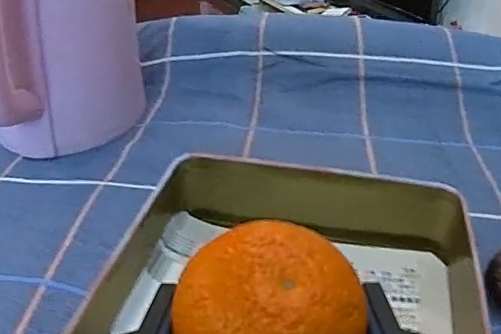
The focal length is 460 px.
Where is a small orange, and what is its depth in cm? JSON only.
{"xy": [267, 314], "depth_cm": 8.8}
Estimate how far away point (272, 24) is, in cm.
41.1
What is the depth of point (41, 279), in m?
0.216
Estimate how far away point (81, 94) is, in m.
0.311
